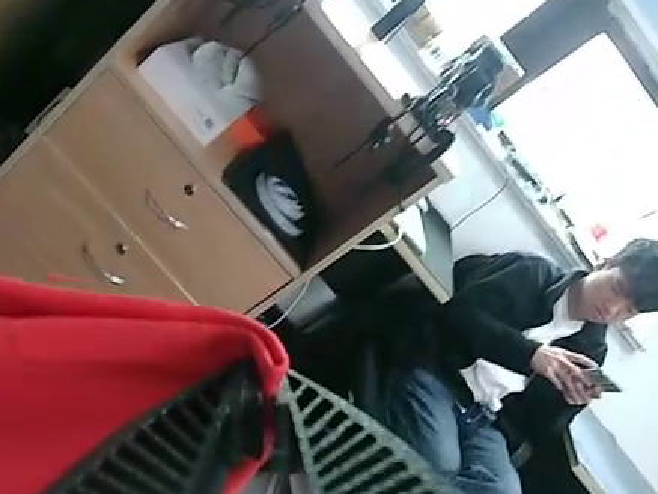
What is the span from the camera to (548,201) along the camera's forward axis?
2.17 m

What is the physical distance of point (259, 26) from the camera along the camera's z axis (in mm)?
1315

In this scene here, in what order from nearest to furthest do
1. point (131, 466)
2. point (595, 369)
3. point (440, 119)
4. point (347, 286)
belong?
point (131, 466)
point (440, 119)
point (595, 369)
point (347, 286)

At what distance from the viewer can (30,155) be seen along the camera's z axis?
1.28 m

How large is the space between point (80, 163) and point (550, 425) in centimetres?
134.8

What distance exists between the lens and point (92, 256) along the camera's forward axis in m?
1.32

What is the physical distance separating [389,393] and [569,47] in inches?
52.22

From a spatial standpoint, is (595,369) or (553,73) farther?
(553,73)

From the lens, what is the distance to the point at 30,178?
1.29 m

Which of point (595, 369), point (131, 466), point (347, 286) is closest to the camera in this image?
point (131, 466)

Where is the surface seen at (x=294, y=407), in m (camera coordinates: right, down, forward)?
(-0.006, 0.028, 0.117)

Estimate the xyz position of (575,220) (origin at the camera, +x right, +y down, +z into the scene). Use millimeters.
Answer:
(826, -86, 2324)

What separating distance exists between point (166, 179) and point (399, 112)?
0.45 metres

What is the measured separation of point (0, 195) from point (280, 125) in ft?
1.85

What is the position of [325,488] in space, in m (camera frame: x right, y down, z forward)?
(0.000, 0.035, 0.096)

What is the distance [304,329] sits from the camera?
2179 millimetres

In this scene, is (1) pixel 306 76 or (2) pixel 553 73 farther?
(2) pixel 553 73

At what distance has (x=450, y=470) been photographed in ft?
5.02

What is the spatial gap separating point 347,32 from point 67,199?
0.61 metres

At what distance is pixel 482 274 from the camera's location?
1865mm

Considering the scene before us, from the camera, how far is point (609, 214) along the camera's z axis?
2352mm

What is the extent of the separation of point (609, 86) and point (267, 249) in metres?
1.52

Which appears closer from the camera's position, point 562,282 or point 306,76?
point 306,76
